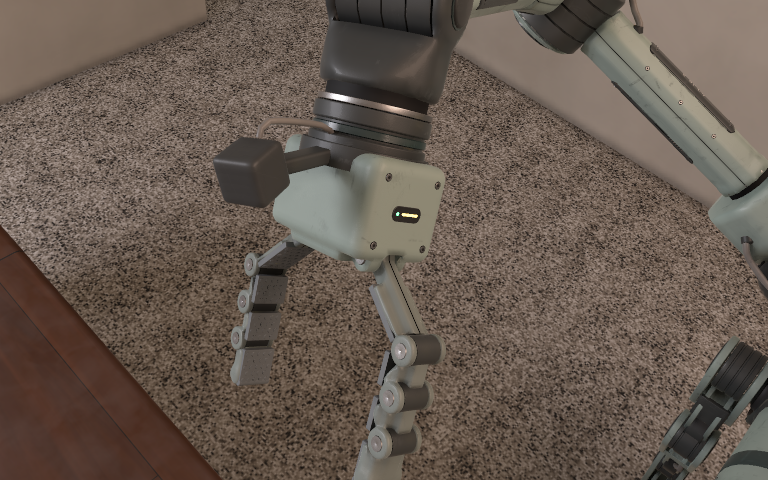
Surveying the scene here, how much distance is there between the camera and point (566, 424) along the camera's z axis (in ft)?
5.531

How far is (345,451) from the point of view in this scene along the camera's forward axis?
1591 mm

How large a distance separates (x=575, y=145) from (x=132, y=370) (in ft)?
5.124

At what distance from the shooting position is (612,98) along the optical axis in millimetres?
2269

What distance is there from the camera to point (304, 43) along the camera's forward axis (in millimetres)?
2601

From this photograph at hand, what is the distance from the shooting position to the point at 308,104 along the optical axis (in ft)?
7.790

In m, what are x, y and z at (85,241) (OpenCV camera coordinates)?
(-0.817, 0.004, 1.911)

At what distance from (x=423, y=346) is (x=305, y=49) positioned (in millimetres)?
2390

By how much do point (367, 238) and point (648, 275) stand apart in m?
1.851

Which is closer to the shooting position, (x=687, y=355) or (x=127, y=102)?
(x=687, y=355)

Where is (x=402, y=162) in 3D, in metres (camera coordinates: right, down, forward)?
(0.009, -0.038, 0.343)

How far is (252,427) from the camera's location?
160.8cm

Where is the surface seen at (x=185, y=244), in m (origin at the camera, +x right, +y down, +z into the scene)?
(-0.550, 0.012, 1.936)

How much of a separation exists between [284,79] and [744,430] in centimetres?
176.9

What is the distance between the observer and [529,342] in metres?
1.830

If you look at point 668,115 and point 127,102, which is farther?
point 127,102

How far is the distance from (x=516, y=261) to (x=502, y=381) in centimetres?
39.9

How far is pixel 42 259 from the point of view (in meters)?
1.859

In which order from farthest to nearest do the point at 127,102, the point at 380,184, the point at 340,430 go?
the point at 127,102
the point at 340,430
the point at 380,184

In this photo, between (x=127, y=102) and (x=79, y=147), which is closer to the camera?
(x=79, y=147)

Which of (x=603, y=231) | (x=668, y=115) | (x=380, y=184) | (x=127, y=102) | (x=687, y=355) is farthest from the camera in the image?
(x=127, y=102)

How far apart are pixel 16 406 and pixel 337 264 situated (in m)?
1.176

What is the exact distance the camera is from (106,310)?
1.775m
